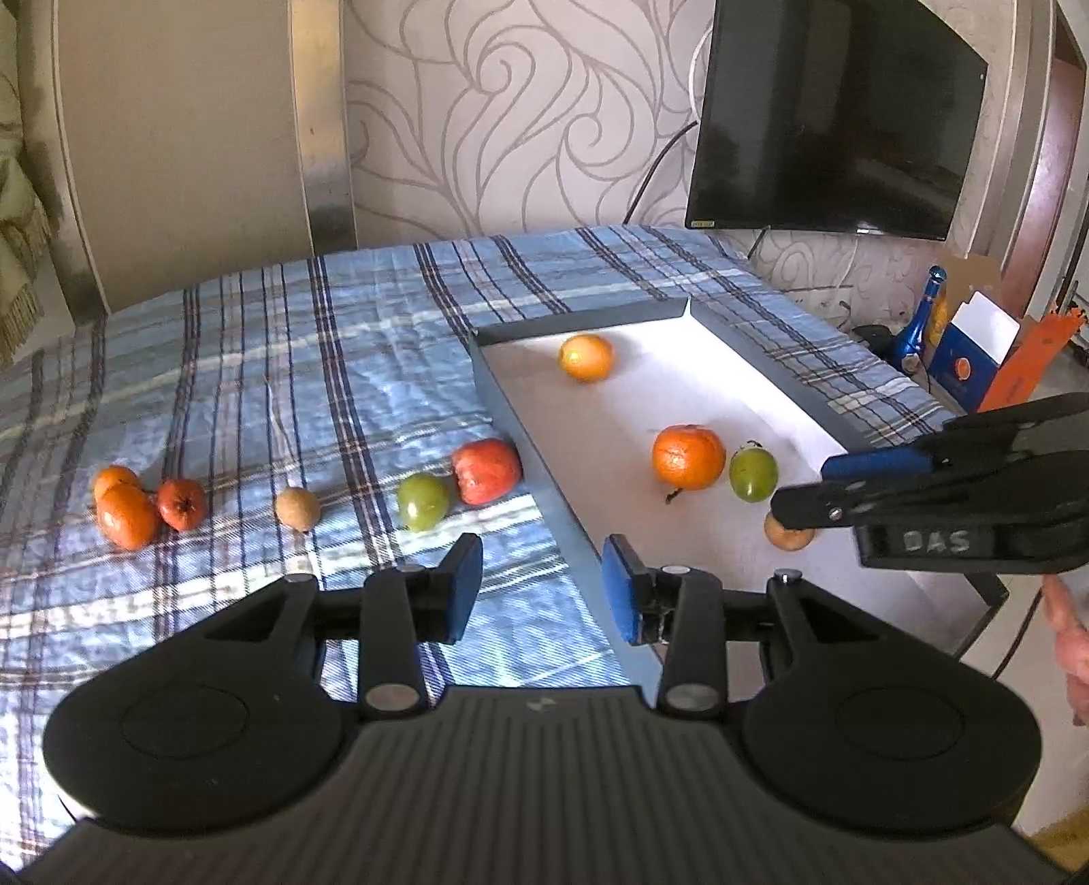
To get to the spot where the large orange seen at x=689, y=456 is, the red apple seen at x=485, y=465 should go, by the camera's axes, 102 mm to the right, 4 mm up and 4 mm back.
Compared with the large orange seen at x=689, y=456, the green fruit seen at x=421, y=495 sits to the left in the photo.
